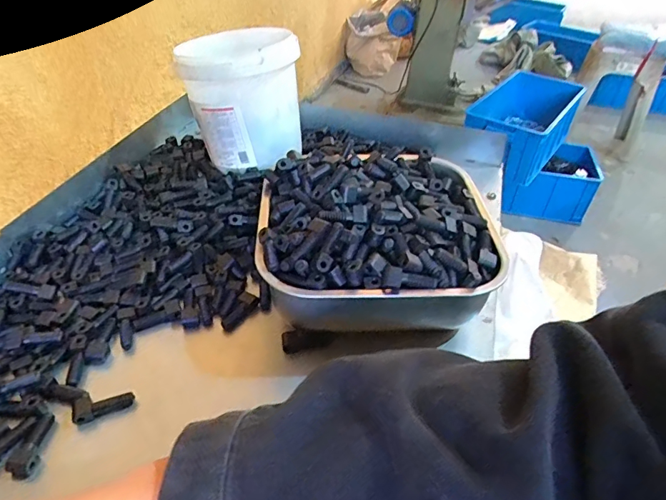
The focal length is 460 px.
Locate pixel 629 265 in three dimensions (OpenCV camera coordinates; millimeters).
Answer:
(1094, 57, 1711)

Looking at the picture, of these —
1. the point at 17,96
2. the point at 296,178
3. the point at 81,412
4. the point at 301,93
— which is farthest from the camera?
the point at 301,93

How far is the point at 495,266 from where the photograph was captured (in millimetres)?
321

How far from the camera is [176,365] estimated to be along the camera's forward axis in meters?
0.324

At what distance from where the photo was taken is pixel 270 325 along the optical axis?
0.358m

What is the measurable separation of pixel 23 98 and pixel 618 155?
102.14 inches

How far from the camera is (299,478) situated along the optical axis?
0.652 ft

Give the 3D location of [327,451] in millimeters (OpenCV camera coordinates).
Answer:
(-2, 89, 205)

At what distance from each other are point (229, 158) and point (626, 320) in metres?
0.377

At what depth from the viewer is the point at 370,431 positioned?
0.209 meters

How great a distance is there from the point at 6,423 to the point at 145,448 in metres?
0.090

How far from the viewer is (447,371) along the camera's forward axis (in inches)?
9.45

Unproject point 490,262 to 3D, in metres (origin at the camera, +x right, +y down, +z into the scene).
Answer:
(0.109, 0.009, 0.321)

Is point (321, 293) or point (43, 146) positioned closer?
point (321, 293)

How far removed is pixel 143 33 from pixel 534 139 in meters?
1.311

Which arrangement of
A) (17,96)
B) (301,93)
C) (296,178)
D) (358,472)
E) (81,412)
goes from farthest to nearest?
(301,93) > (17,96) > (296,178) > (81,412) > (358,472)

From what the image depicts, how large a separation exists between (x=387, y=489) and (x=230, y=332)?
0.193 metres

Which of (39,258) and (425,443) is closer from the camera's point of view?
(425,443)

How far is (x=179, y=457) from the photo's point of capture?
0.213 meters

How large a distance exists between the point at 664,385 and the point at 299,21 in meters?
2.368

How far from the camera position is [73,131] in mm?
1192

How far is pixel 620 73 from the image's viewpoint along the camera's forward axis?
2125mm

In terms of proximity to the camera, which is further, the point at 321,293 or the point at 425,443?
the point at 321,293
